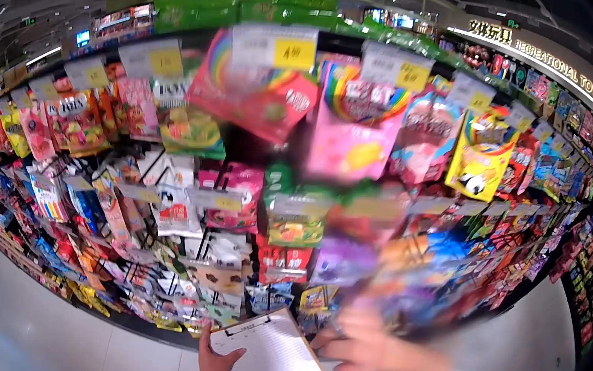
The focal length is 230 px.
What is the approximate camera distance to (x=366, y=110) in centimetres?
29.4

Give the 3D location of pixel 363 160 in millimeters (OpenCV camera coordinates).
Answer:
(97, -35, 326)

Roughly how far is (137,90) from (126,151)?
0.615 feet

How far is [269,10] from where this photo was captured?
1.647ft

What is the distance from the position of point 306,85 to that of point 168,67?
17.4cm

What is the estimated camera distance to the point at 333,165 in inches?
12.82

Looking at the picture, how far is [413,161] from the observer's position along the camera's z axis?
352mm

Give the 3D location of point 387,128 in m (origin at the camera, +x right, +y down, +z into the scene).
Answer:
(0.131, -0.080, 0.309)

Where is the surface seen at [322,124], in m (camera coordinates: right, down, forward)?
(0.035, -0.080, 0.300)

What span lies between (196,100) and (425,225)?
56.5 cm

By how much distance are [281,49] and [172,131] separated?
214mm

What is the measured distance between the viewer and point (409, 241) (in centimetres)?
49.2

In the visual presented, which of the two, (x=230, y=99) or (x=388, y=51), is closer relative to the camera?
(x=388, y=51)

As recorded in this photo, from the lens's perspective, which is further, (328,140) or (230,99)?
(328,140)

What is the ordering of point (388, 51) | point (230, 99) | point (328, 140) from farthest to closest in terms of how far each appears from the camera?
point (328, 140) > point (230, 99) > point (388, 51)

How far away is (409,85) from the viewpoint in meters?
0.217

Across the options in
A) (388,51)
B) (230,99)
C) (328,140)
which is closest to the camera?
(388,51)

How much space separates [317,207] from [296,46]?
27.7cm

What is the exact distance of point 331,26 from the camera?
1.742 feet

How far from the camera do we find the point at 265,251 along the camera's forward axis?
56.9 centimetres

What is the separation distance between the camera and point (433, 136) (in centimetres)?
32.4

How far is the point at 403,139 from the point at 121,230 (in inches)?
23.35
